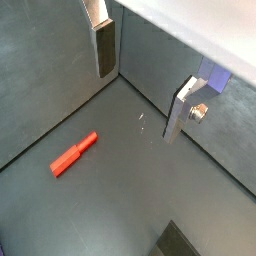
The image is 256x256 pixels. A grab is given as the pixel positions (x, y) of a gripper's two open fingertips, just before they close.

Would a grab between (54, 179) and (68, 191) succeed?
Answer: No

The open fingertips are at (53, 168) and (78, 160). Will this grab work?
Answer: No

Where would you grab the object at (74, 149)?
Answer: [[71, 177], [77, 139]]

